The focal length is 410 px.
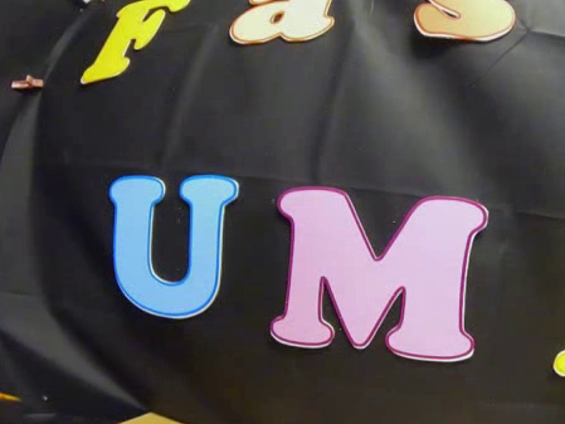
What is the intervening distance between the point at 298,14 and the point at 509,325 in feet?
2.655

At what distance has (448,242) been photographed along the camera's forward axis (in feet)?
1.966

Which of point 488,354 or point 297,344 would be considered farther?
point 297,344

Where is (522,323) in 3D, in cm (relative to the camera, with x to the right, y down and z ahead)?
(38.0, 20.5, 54.5)

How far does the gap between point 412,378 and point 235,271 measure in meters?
0.380

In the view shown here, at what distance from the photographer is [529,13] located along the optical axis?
624mm

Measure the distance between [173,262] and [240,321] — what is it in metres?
0.186

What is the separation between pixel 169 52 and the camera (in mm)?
848

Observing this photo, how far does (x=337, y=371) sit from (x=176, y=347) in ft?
1.146

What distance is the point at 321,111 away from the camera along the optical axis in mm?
711

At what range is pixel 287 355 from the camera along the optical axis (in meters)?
0.701

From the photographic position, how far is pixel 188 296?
30.07 inches

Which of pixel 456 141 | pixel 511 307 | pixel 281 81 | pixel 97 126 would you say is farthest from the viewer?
pixel 97 126

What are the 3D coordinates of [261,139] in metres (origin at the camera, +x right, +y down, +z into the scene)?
(-0.045, -0.151, 0.742)

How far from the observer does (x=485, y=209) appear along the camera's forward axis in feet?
1.921

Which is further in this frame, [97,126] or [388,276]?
[97,126]

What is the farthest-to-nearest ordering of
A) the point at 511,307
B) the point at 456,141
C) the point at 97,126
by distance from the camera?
1. the point at 97,126
2. the point at 456,141
3. the point at 511,307

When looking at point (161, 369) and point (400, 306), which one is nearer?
point (400, 306)

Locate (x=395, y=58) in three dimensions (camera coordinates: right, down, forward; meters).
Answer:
(0.186, -0.330, 0.691)

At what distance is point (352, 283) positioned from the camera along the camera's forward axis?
65.3 cm

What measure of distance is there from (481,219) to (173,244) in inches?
22.37

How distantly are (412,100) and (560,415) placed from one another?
0.703 metres

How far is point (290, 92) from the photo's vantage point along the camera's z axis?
740 millimetres
